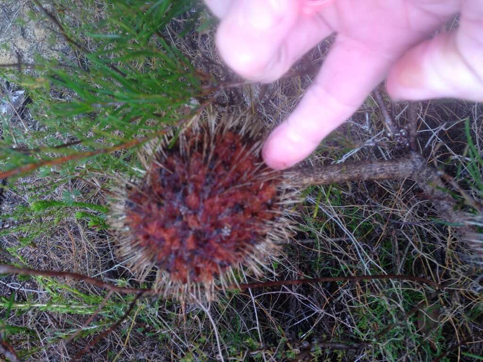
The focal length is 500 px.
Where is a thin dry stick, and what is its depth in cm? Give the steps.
Location: (341, 278)
Opposite edges: (234, 287), (439, 284)
Span in pixels = sqrt((439 - 234)^2 + (287 - 284)^2) = 205 px
Physical span: about 9.3 cm
Depth = focal length * physical span / span in pixels = 500 * 9.3 / 205 = 22.7 cm
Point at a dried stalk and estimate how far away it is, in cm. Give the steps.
Location: (390, 173)
Opposite edges: (285, 171), (466, 215)
Span in pixels = sqrt((466 - 285)^2 + (215 - 171)^2) = 186 px
Physical span: about 7.9 cm
Depth = focal length * physical span / span in pixels = 500 * 7.9 / 186 = 21.2 cm
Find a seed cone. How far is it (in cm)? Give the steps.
Location: (203, 209)
Opposite edges: (143, 279), (261, 129)
Span in pixels = sqrt((261 - 143)^2 + (279 - 129)^2) = 191 px
Physical span: about 6.7 cm
Depth = focal length * physical span / span in pixels = 500 * 6.7 / 191 = 17.5 cm
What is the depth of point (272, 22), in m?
0.16
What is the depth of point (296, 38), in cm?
18.8
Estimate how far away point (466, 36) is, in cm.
16.8
